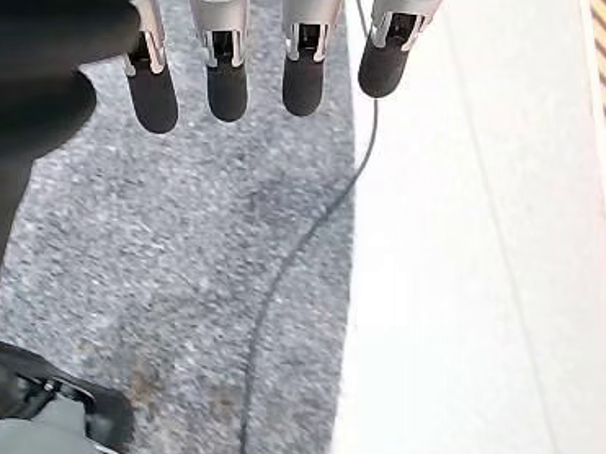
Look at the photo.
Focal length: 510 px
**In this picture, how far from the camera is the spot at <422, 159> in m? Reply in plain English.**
0.731 m.

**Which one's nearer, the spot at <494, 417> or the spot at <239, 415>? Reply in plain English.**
The spot at <239, 415> is closer to the camera.

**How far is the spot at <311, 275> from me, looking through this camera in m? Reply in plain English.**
0.614 m or so.

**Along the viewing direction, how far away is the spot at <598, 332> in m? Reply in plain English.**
It's about 0.749 m away.

